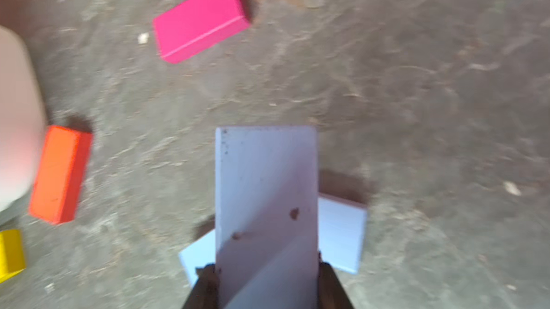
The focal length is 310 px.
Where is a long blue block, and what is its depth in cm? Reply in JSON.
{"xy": [265, 159], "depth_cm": 8.6}
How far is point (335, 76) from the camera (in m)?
0.176
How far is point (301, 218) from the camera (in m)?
0.085
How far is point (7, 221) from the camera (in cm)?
24.8
